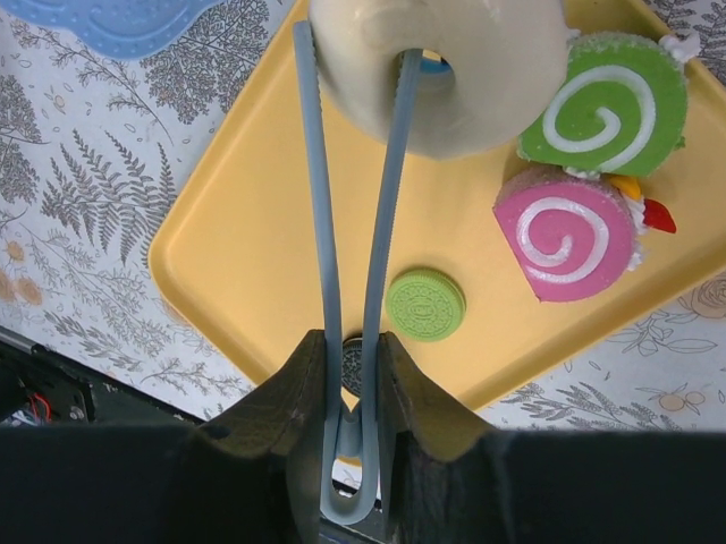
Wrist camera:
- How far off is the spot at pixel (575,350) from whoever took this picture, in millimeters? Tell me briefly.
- Somewhere near 255 mm.
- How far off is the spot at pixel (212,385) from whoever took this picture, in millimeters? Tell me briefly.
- Somewhere near 392 mm.
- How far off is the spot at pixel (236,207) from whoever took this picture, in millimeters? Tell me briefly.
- Somewhere near 305 mm.
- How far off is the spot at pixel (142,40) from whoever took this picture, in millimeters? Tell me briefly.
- Somewhere near 260 mm.
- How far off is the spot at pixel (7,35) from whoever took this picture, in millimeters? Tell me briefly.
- Somewhere near 316 mm.
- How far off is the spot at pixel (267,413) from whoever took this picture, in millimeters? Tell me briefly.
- Somewhere near 80 mm.
